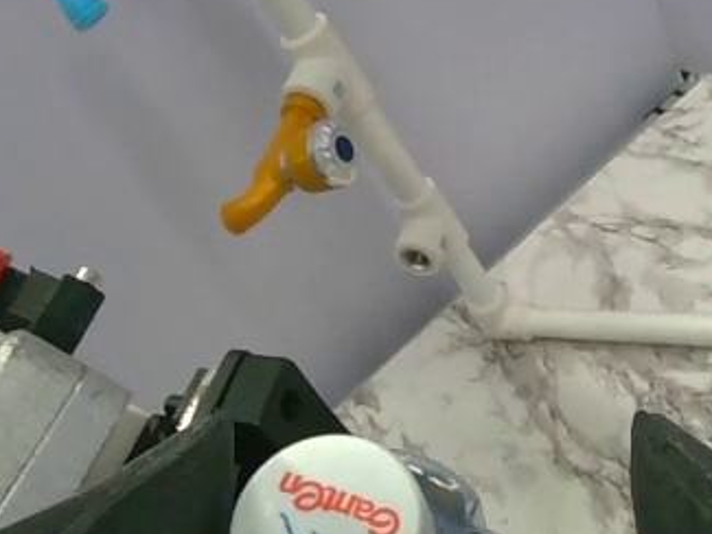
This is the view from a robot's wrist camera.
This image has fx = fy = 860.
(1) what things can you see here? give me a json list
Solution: ["orange faucet", "white pipes", "bottle with a white cap", "marble-patterned surface", "plain wall", "dark gripper fingers", "grey and black hardware", "blue object"]
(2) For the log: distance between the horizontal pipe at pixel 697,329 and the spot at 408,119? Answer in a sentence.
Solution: The distance from the horizontal pipe at pixel 697,329 to the spot at 408,119 is 306 millimetres.
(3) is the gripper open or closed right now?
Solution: it looks open, with its dark fingers spread apart.
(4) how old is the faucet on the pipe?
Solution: i can't tell its age from a photo.
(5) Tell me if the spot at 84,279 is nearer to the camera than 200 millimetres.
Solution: yes
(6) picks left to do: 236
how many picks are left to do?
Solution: there are 236 picks left to do.
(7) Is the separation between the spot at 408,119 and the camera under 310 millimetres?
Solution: no
